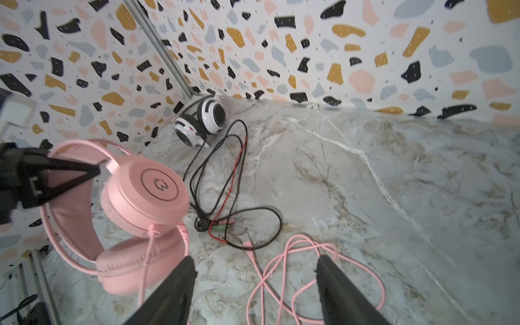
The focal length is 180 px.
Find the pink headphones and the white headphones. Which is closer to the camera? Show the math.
Pink headphones: at (145, 201), depth: about 21.2 cm
White headphones: at (194, 129), depth: about 52.0 cm
Comparison: 21.2 < 52.0
Closer to the camera: pink headphones
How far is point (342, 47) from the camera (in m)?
0.404
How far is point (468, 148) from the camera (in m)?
0.331
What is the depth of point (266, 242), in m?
0.348
